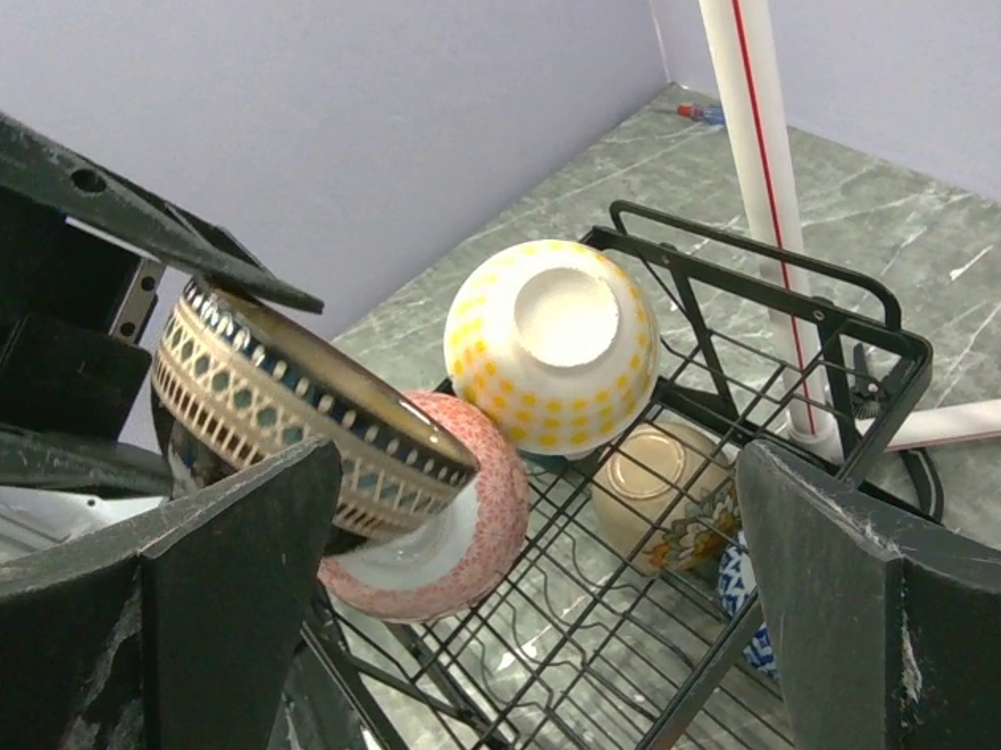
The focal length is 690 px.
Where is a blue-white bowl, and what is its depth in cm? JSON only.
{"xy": [259, 389], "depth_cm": 18.1}
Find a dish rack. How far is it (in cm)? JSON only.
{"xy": [619, 677], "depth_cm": 49.5}
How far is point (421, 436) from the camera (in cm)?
20.7
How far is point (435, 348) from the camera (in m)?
0.80
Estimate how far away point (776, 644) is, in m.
0.12
